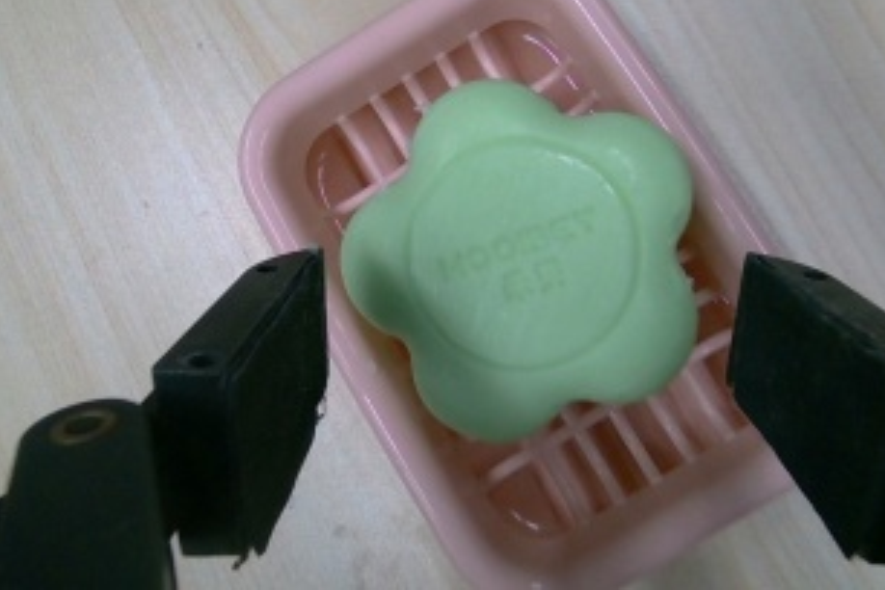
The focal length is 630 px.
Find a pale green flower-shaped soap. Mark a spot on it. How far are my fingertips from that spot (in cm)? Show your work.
Where the fingertips would meet: at (517, 279), depth ≈ 11.2 cm
Pale green flower-shaped soap: at (507, 261), depth ≈ 10.6 cm
Ahead = object depth - fingertip depth = 10.6 - 11.2 = -0.6 cm
Right of the fingertips ≈ -0.2 cm
Down from the fingertips ≈ -0.3 cm
Distance = √(ahead² + right² + down²) = √((-0.6)² + (-0.2)² + (-0.3)²) = 0.7 cm
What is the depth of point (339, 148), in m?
0.148
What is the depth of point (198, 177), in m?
0.168
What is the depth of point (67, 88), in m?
0.173
